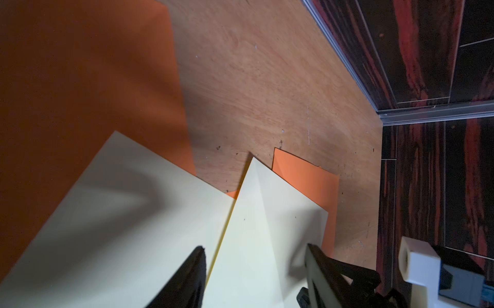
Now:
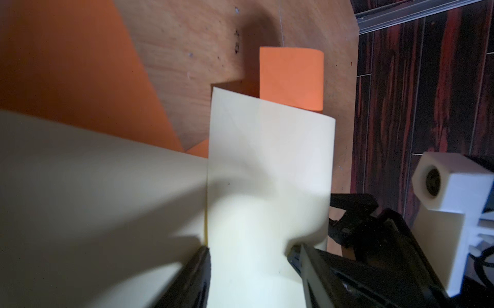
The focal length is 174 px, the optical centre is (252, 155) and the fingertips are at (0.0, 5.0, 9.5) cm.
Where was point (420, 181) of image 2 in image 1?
[402, 259]
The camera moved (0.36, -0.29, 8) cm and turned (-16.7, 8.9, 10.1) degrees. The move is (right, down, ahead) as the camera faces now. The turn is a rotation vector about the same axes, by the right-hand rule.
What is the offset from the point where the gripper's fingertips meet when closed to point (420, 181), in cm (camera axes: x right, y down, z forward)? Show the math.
Match in image 1: (402, 259)
Lens distortion: small
Corrected for the turn = (402, 259) rotated by (16.7, -8.9, -10.1) degrees = (358, 173)
Shift in x = 358 − 420 = -62 px
Pixels from centre = 358 − 252 = 106 px
Depth = (focal length × move right − pixels from centre × move ahead) ÷ shift = (174 × 0.36 − 106 × 8) ÷ (-62) = (62.64 − 848) ÷ (-62) = -785.36 ÷ (-62) = 12.7 cm
Right of the camera ≈ 12.3 cm
Down from the camera ≈ 1.7 cm
From the fingertips = (right, down, depth) − fingertips = (12.3, 1.7, 12.7) − (0.0, 5.0, 9.5) = (12.3, -3.3, 3.2) cm
Would closing now pinch that exact spot? no
